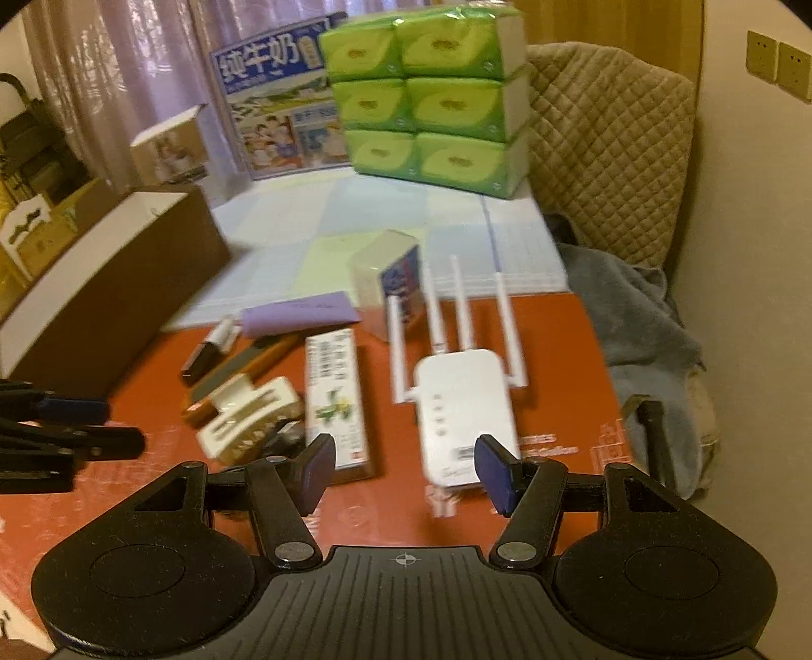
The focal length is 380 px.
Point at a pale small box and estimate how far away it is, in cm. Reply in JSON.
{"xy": [384, 269], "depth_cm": 27.6}
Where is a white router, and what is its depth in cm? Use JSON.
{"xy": [461, 395], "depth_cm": 23.8}
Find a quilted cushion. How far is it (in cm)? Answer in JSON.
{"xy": [613, 118], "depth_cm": 51.9}
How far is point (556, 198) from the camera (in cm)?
64.1
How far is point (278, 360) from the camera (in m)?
0.343
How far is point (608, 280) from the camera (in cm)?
56.1
